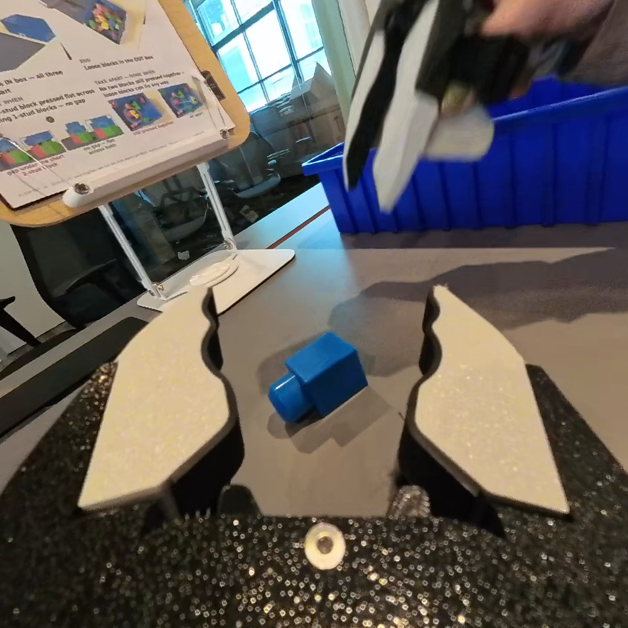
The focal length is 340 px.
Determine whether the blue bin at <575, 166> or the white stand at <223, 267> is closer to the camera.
the blue bin
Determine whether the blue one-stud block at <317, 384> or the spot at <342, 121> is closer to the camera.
the blue one-stud block at <317, 384>
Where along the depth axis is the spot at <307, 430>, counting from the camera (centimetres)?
21.0 centimetres
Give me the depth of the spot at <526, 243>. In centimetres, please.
29.9 centimetres
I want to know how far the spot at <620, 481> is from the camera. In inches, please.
2.4 inches
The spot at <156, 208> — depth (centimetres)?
324.2 centimetres
